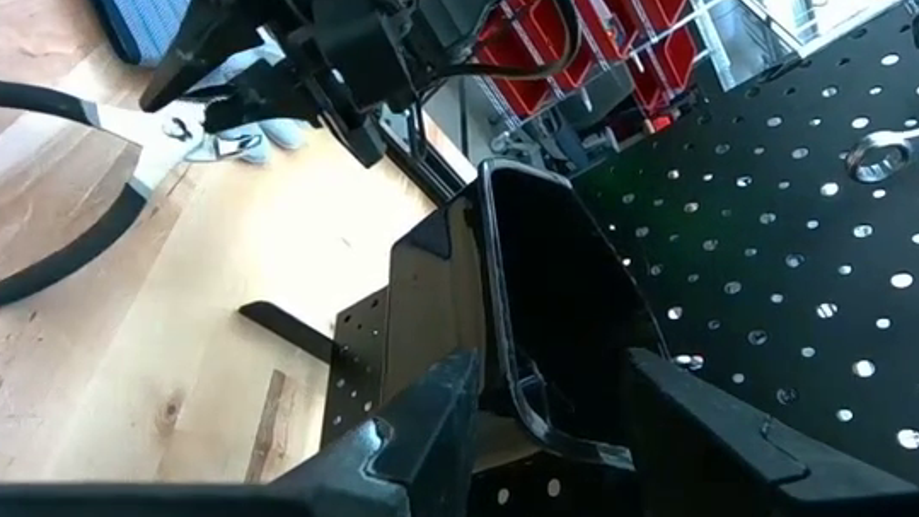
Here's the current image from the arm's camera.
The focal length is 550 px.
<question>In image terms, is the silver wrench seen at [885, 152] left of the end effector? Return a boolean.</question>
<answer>false</answer>
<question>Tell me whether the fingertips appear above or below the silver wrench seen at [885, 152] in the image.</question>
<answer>below</answer>
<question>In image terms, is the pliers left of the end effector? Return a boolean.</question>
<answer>true</answer>
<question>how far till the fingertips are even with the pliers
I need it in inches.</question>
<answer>8.1 inches</answer>
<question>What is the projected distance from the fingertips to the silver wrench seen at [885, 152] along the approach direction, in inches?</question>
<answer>5.2 inches</answer>
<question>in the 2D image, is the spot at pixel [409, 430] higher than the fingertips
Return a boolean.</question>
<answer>false</answer>
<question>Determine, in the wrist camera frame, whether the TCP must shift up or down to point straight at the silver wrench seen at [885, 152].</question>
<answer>up</answer>
